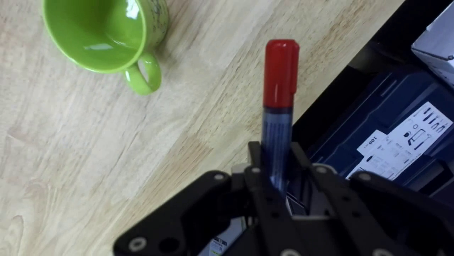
[request] Not the length, the width: how wide is the red cap? No need to be exact.
[reply] Roughly 2 cm
[request] checking depth order, the glossy mug or the red cap nearer the camera?
[reply] The red cap
[request] What's the physical length of the red cap? No need to be exact.
[reply] Roughly 4 cm
